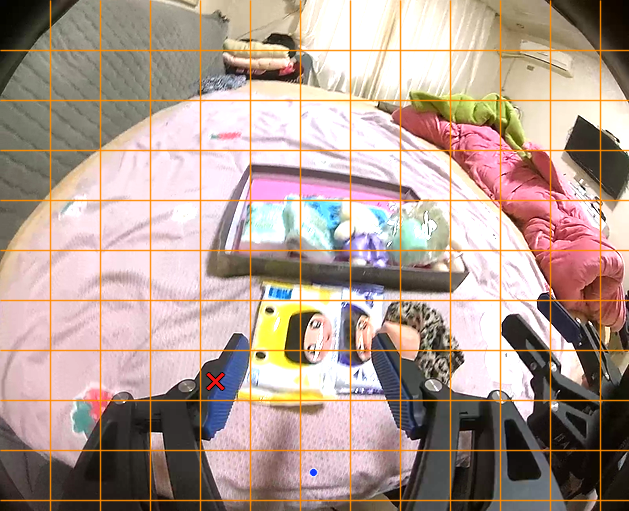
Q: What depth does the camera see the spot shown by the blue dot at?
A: about 0.140 metres
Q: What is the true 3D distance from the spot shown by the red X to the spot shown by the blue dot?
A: about 0.136 metres
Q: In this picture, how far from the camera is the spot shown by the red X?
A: about 0.076 metres
